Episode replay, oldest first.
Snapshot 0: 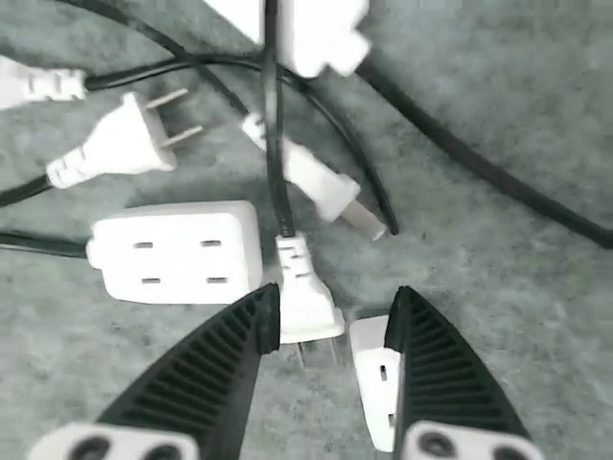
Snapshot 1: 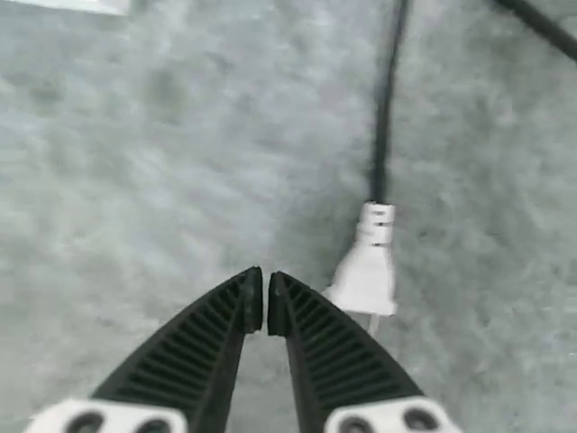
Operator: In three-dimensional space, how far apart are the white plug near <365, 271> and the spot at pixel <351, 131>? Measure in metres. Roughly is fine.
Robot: Around 0.05 meters, point to point.
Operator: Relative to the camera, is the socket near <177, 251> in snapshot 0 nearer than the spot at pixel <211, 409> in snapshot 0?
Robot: No
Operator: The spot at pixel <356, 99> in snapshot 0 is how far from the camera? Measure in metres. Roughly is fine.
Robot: Estimated at 0.15 meters.
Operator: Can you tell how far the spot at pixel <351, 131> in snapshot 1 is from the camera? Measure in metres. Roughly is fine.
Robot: I'd say 0.15 meters.
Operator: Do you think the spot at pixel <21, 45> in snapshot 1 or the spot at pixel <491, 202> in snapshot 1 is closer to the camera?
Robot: The spot at pixel <21, 45> in snapshot 1 is closer to the camera.
